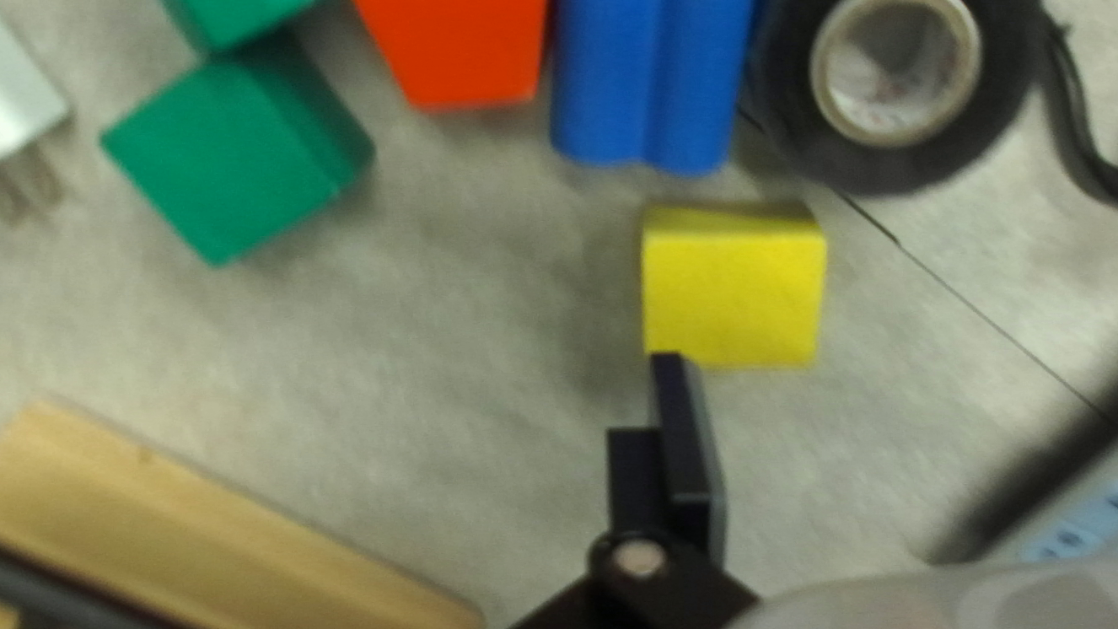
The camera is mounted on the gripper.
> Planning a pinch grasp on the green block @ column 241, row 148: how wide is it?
About 4.6cm.
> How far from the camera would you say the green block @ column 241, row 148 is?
About 19.5cm.
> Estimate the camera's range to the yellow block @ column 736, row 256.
About 20.0cm.
